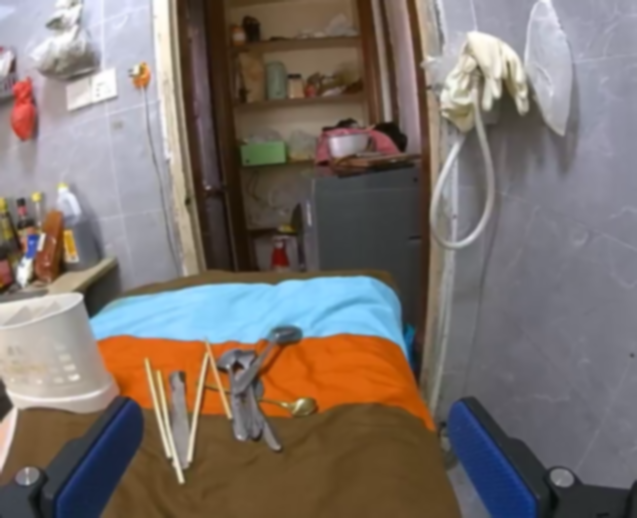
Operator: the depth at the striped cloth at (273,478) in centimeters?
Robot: 25.2 cm or so.
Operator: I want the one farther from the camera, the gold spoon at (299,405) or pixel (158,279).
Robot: Pixel (158,279), it's more distant.
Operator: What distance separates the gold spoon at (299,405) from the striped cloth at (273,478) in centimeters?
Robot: Around 10.0 cm, point to point.
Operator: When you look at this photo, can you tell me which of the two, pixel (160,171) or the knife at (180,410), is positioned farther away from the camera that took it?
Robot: Pixel (160,171) is farther.
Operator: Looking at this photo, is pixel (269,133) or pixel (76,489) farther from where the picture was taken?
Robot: The farther one is pixel (269,133).
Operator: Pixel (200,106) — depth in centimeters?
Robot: I'd say 143.8 cm.
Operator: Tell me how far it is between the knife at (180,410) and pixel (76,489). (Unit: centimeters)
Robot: Close to 31.4 cm.
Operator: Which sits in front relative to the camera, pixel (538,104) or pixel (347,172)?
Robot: Pixel (538,104) sits closer.
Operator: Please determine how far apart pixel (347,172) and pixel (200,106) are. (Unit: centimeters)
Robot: About 71.8 cm.
